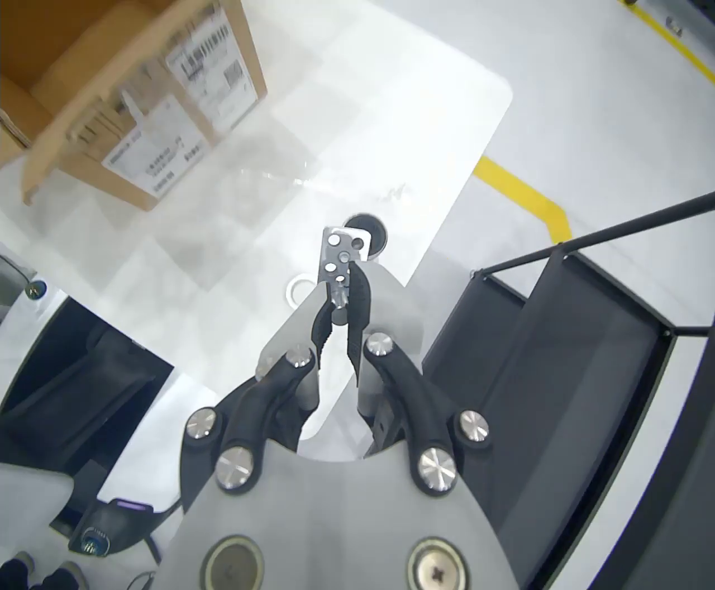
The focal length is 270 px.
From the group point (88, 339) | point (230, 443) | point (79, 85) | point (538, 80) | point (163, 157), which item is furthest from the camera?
point (538, 80)

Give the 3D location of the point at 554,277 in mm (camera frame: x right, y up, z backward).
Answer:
(484, 27, -585)

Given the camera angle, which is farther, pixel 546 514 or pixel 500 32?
pixel 500 32

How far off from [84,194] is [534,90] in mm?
1570

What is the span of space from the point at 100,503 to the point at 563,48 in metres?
2.287

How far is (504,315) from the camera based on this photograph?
93.0 cm

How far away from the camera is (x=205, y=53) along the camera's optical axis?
0.247 meters

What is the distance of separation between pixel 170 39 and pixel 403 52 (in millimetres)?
320

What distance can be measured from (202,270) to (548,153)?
4.499 feet

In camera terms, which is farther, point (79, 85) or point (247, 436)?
point (79, 85)

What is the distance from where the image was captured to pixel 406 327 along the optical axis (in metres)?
0.097

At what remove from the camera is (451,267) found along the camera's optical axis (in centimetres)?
99.3

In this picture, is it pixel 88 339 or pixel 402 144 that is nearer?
pixel 402 144

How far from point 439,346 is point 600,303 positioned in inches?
18.24

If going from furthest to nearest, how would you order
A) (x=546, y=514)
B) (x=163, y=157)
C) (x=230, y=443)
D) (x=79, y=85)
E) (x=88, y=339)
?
1. (x=88, y=339)
2. (x=546, y=514)
3. (x=79, y=85)
4. (x=163, y=157)
5. (x=230, y=443)

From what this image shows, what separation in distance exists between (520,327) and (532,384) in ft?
0.417

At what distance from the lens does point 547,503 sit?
54.8 cm

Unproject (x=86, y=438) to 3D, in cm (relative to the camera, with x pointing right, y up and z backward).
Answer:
(-52.6, -30.6, -52.0)

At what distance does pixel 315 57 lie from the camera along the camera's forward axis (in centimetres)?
36.9

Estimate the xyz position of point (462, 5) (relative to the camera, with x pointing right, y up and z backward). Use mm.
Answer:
(537, 1275, -1074)

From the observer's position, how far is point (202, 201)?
35.0 cm

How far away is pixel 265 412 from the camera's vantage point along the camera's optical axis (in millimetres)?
71

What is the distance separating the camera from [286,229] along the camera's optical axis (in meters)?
0.351
